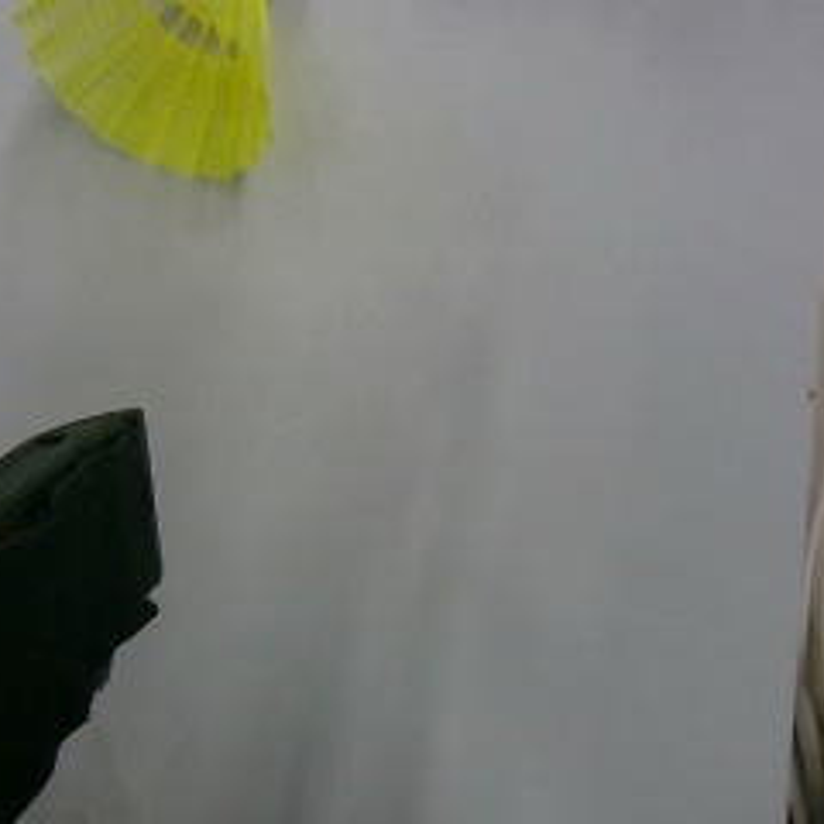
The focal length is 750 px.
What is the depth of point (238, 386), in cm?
21.0
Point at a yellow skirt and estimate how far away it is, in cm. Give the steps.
Position in the image: (159, 80)
Edges: (53, 90), (269, 90)
Apparent span = 269 − 53 = 216 px
Actual span ≈ 5.7 cm
Distance from the camera = focal length × actual span ÷ apparent span = 750 × 5.7 ÷ 216 = 19.8 cm
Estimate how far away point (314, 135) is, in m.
0.224
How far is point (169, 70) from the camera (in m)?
0.210
